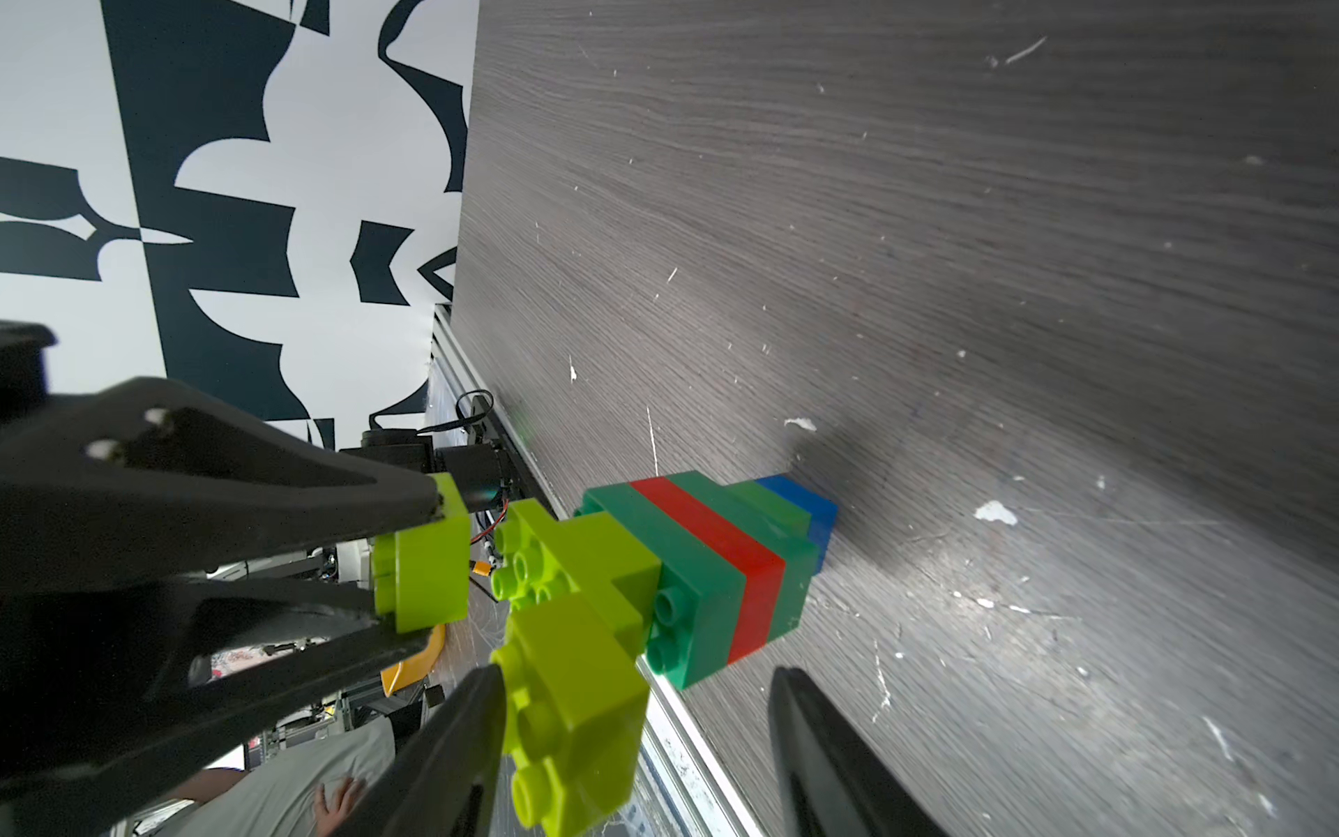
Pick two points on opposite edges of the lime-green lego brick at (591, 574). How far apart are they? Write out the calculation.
Physical span ≈ 5.7 cm
Edge pixels: (495, 533), (652, 600)
Span in pixels = sqrt((652 - 495)^2 + (600 - 533)^2) = 171 px
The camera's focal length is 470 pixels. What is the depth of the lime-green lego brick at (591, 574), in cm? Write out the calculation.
Distance = focal length * physical span / span in pixels = 470 * 5.7 / 171 = 15.7 cm
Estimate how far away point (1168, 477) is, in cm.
12.2
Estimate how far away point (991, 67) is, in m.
0.15
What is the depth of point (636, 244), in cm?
30.3
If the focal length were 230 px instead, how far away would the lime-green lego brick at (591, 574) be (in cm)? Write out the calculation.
Distance = focal length * physical span / span in pixels = 230 * 5.7 / 171 = 7.7 cm
